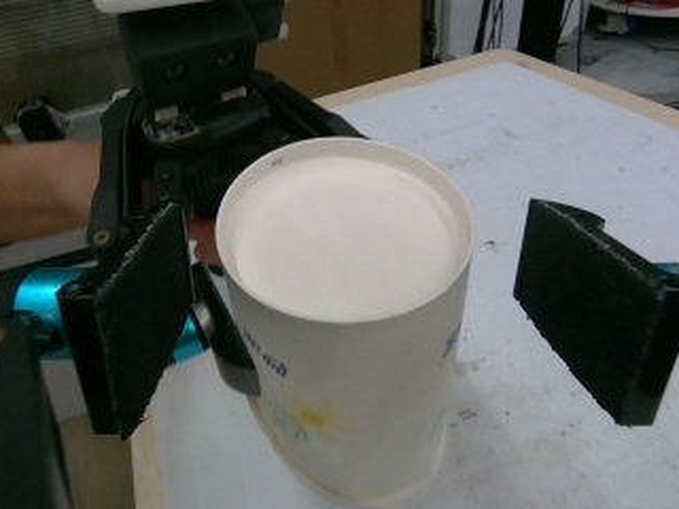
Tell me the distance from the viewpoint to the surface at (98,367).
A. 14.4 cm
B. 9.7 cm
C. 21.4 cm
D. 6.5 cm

D.

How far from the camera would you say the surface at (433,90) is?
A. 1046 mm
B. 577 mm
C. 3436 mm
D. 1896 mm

B.

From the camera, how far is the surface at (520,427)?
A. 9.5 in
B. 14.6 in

A.

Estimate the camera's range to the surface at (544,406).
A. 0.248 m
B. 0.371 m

A.

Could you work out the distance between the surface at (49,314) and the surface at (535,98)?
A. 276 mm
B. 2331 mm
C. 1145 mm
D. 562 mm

D.

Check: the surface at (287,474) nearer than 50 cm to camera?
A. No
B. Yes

B.

